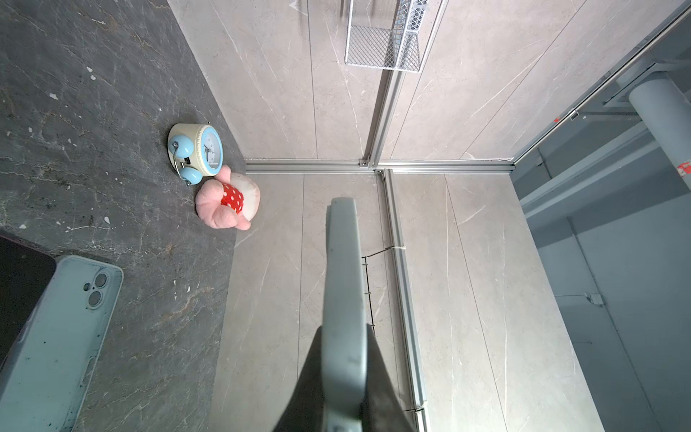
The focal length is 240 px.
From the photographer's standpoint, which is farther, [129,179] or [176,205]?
[176,205]

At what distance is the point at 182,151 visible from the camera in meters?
0.368

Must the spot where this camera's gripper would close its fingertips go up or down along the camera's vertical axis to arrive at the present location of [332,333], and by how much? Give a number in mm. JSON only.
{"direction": "up", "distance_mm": 19}

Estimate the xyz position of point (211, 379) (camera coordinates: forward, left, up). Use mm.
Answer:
(526, 290, -355)

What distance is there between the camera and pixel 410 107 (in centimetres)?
64.3

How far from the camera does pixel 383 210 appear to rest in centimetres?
80.4

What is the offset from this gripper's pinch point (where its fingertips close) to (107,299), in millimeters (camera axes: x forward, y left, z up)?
(179, 268, -49)

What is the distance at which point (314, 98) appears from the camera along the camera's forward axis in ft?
1.980

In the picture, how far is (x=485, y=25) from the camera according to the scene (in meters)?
0.470

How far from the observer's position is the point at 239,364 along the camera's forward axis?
60.0cm

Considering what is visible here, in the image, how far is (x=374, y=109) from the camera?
648 mm

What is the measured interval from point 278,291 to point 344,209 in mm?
653

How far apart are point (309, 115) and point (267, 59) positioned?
16.6 cm

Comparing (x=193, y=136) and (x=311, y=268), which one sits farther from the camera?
(x=311, y=268)

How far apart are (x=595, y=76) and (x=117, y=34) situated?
0.941 meters

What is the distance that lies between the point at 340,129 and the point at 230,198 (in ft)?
1.189

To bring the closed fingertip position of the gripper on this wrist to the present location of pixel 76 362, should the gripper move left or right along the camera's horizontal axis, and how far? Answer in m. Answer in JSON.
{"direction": "left", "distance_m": 0.266}

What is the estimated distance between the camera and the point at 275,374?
60.0cm

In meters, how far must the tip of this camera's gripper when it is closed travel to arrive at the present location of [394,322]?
0.635

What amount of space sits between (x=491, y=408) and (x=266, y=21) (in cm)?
95.0

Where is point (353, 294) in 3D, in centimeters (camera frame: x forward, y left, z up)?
(7.1, -0.2, -2.5)

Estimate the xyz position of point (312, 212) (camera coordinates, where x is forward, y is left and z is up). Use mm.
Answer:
(783, 105, -21)

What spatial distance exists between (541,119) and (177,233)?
95.1cm

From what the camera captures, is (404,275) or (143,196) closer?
(143,196)

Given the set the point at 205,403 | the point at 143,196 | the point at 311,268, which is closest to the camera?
the point at 143,196

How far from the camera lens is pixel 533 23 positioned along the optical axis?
47.2cm

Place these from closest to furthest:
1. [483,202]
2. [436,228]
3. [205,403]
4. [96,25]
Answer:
[96,25] < [205,403] < [436,228] < [483,202]
